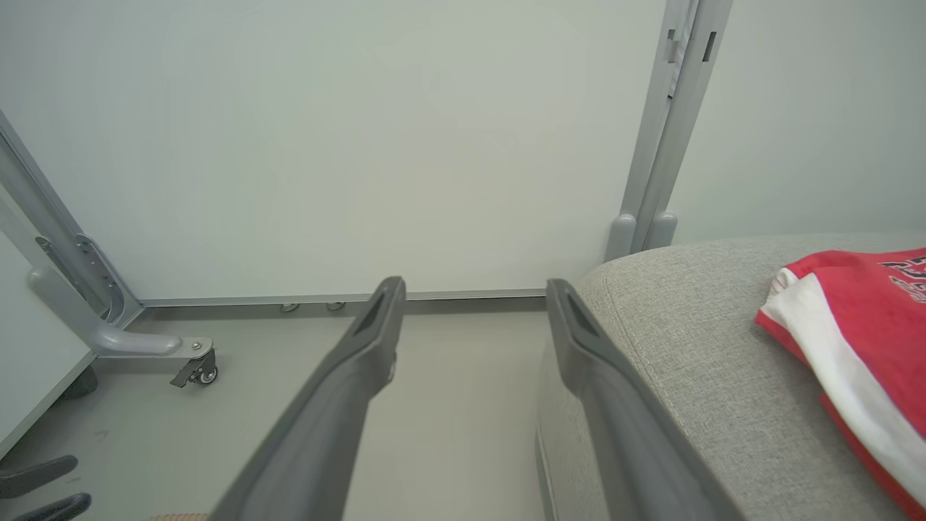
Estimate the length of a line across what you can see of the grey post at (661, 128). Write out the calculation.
Physical span ≈ 7.9 cm
Edges: (640, 123), (691, 136)
Span in pixels = √((691 − 640)² + (136 − 123)²) = 53 px
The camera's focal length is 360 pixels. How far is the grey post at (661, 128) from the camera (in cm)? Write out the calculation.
Distance from the camera = focal length × physical span / span in pixels = 360 × 7.9 / 53 = 53.7 cm
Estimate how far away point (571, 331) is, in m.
0.086
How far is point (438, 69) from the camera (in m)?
0.457
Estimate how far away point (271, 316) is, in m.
0.760
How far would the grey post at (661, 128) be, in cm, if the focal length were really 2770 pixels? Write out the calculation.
Distance from the camera = focal length × physical span / span in pixels = 2770 × 7.9 / 53 = 412.9 cm
